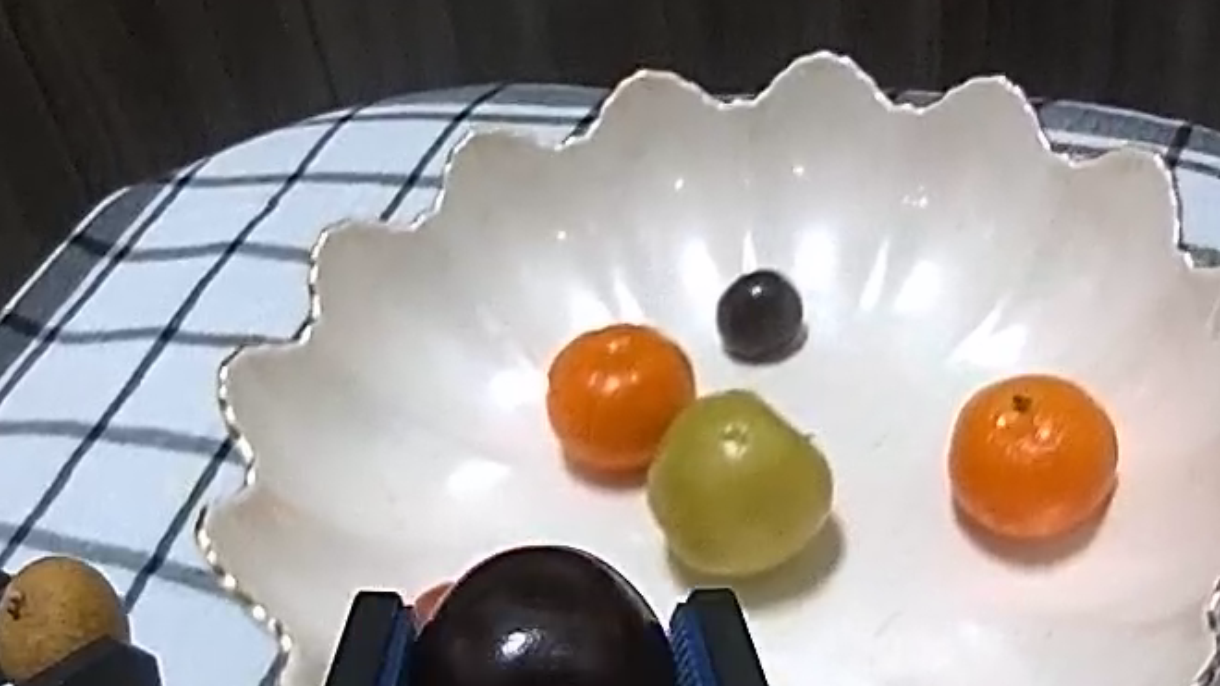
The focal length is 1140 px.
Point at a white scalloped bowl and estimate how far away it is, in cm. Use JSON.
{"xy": [1095, 668], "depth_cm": 23.2}
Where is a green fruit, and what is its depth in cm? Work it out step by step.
Position in the image: (736, 481)
Edges: (693, 399), (778, 570)
Apparent size = sqrt((778 - 693)**2 + (570 - 399)**2) = 191 px
Real size ~ 4.8 cm
Distance = focal length * real size / apparent size = 1140 * 4.8 / 191 = 28.6 cm
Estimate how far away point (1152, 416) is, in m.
0.274
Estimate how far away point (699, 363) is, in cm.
36.6
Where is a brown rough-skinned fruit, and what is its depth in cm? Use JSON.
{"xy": [54, 616], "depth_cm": 15.2}
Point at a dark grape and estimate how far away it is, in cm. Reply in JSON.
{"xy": [758, 315], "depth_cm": 35.2}
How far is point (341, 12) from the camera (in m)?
0.974
